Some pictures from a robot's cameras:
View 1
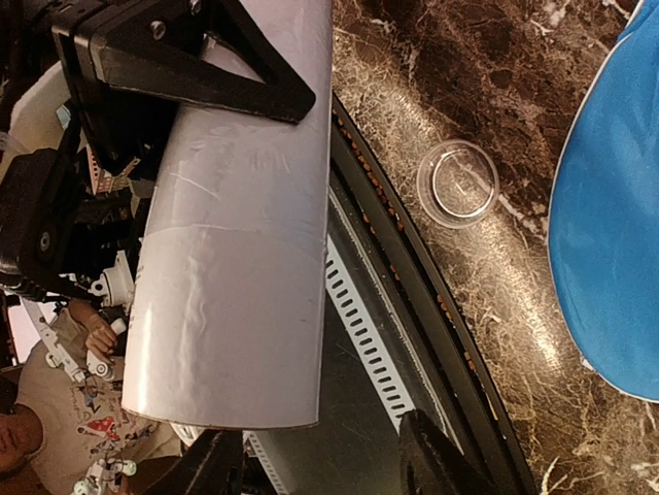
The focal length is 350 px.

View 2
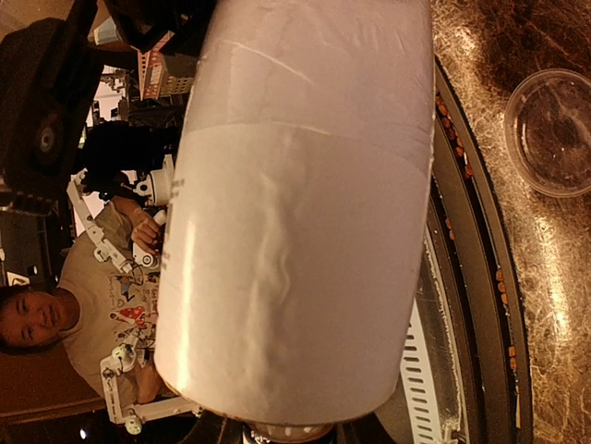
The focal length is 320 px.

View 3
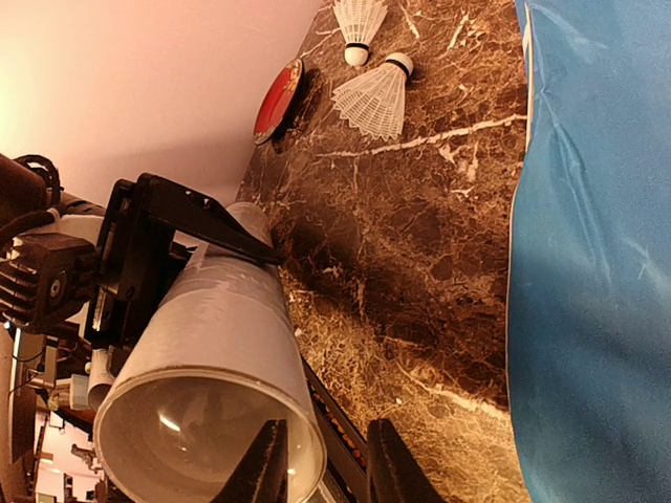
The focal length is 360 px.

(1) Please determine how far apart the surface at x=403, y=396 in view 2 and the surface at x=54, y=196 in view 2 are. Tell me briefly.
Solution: Close to 12.1 inches.
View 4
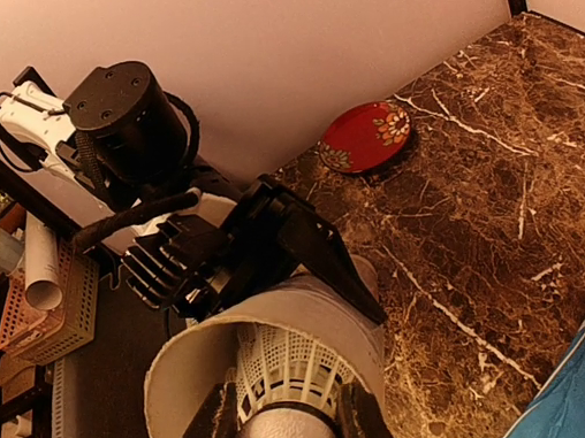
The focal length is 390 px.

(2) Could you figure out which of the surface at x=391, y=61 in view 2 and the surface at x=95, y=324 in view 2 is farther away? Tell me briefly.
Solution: I'd go with the surface at x=95, y=324 in view 2.
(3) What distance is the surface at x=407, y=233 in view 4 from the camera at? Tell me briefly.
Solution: Roughly 19.4 inches.
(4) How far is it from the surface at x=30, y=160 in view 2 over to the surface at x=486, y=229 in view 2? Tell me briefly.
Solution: Roughly 9.0 inches in a straight line.
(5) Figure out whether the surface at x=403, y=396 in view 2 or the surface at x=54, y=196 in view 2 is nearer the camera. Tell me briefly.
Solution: the surface at x=54, y=196 in view 2
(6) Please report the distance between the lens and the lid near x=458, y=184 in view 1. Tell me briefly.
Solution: About 10.0 inches from the camera.
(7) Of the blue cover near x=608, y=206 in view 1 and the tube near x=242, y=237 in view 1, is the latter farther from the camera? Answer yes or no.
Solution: No.
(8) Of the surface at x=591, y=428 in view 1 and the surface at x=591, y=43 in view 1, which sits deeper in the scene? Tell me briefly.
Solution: The surface at x=591, y=428 in view 1 is more distant.
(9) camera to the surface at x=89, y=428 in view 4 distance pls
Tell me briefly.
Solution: Depth: 21.4 inches.
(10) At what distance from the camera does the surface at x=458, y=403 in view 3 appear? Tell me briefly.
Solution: The camera is 7.0 inches from the surface at x=458, y=403 in view 3.
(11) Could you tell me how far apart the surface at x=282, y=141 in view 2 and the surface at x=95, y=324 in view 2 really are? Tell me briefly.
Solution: Approximately 40.0 inches.
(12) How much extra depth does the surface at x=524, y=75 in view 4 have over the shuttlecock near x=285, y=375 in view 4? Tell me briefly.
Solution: It's 17.4 inches farther away.
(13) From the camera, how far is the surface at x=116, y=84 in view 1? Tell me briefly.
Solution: It's 3.9 inches away.
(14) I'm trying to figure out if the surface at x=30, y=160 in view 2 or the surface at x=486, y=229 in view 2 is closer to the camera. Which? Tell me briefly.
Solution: The surface at x=30, y=160 in view 2 is closer.
